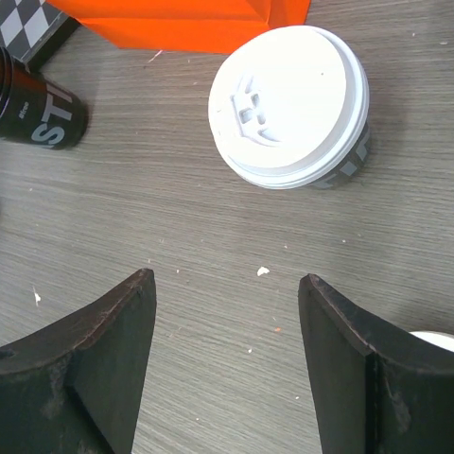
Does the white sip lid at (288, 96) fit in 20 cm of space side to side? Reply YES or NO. YES
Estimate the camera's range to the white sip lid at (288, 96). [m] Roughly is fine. 0.22
